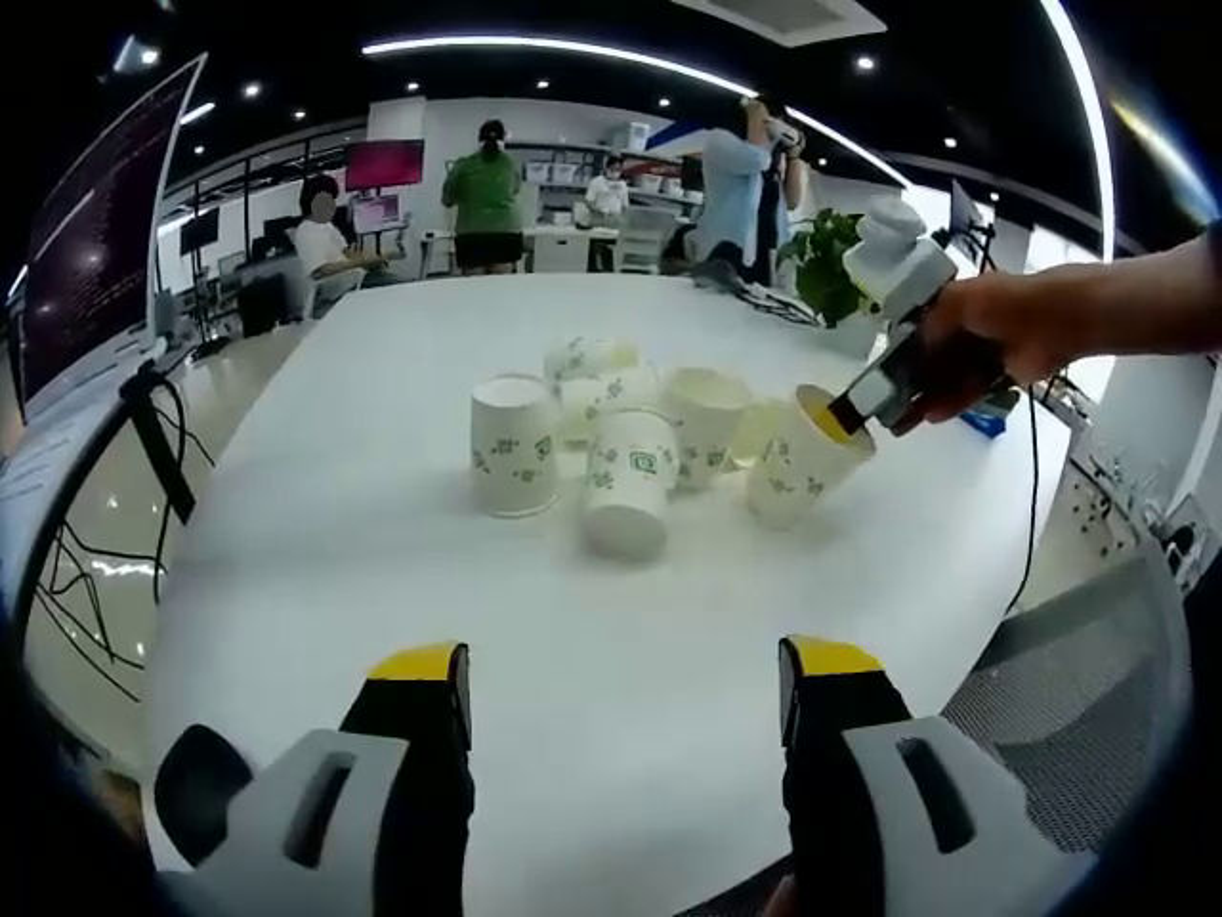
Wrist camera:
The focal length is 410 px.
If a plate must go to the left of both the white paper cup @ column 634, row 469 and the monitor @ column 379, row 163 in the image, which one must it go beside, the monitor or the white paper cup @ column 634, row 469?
the monitor
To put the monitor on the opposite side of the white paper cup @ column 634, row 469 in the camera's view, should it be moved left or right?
right
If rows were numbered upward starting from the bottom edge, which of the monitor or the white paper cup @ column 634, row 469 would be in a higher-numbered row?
the monitor
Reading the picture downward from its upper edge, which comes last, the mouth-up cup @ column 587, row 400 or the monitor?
the mouth-up cup
